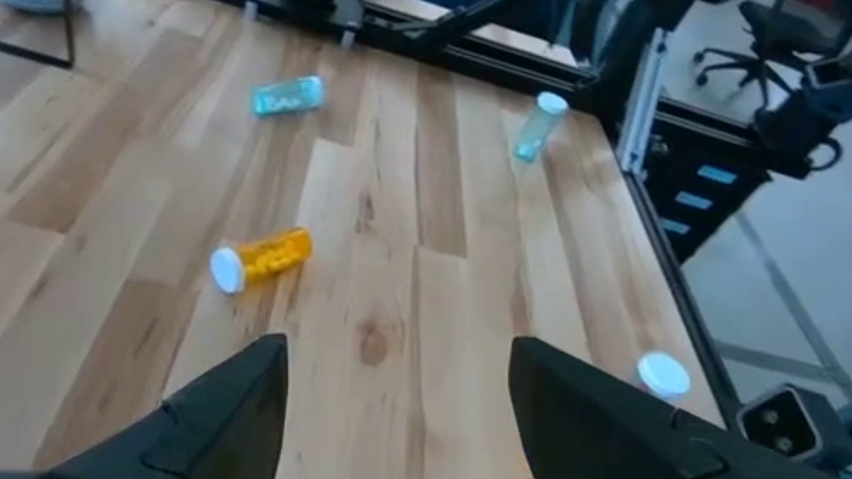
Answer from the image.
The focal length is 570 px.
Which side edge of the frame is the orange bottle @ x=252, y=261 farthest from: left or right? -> right
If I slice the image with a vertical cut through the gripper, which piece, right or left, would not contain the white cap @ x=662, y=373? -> left
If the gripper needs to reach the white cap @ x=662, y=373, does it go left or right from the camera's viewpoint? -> right
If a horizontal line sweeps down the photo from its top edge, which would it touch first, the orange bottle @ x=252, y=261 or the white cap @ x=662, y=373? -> the orange bottle
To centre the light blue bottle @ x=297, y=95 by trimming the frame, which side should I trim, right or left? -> right
